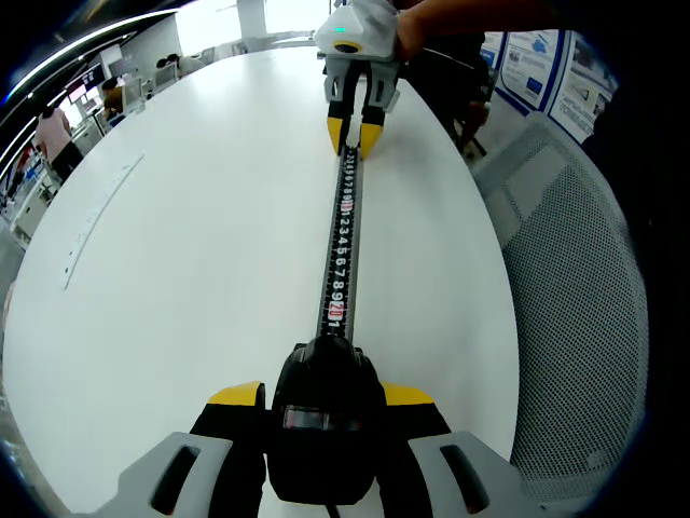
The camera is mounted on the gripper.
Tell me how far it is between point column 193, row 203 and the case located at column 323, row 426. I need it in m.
0.257 metres

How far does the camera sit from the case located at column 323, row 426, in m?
0.066 metres

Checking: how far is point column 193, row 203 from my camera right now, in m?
0.221 metres

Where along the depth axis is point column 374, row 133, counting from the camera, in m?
0.220 metres

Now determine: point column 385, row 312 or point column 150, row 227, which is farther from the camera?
point column 150, row 227

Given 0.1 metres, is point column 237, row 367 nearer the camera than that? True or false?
false

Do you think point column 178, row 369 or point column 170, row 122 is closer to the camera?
point column 178, row 369

